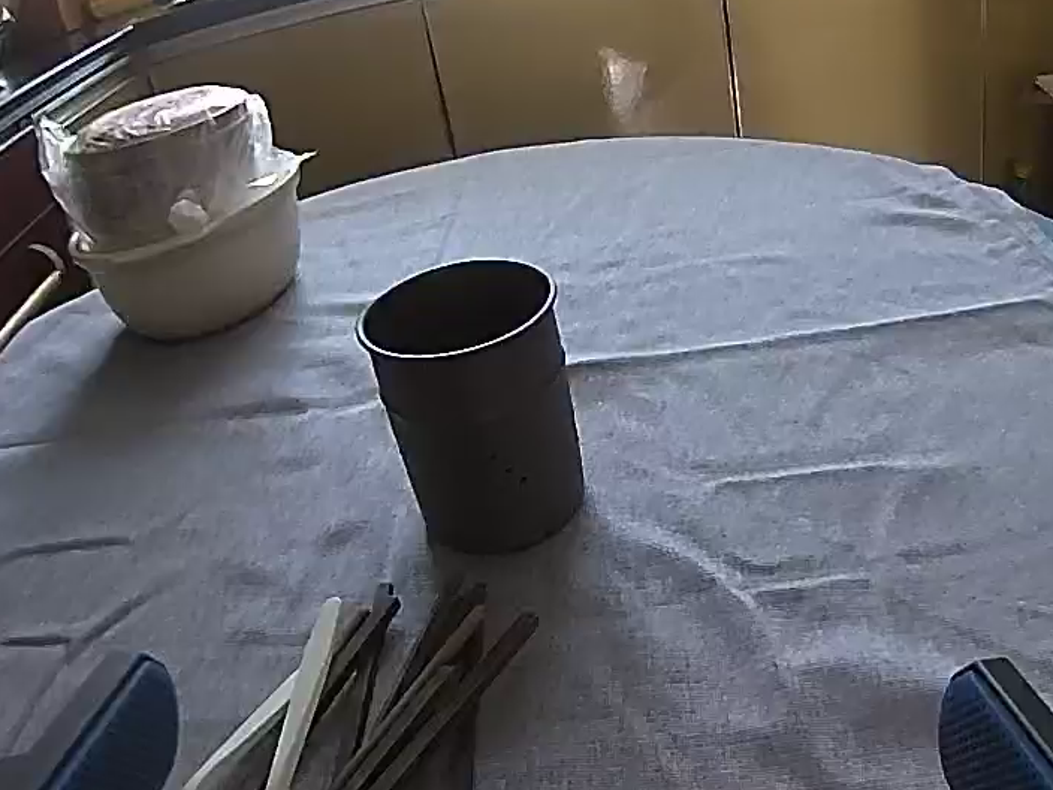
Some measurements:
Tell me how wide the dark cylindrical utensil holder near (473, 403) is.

75 mm.

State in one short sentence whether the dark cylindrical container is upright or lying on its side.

The dark container is standing upright.

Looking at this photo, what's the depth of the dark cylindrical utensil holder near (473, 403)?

350 mm.

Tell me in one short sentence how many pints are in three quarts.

There are six pints in three quarts.

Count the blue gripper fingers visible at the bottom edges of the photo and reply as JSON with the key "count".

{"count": 2}

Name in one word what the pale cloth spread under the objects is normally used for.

Covering

